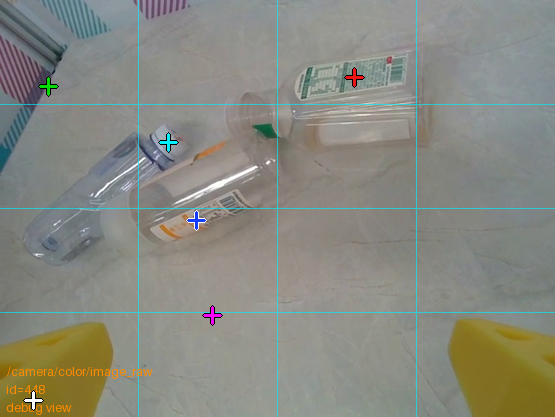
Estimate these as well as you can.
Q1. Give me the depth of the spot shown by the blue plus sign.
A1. 268 mm

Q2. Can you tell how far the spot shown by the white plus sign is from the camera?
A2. 66 mm

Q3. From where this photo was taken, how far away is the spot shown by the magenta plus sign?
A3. 270 mm

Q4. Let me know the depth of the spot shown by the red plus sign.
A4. 228 mm

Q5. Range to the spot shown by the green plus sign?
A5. 567 mm

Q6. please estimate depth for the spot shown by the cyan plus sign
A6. 318 mm

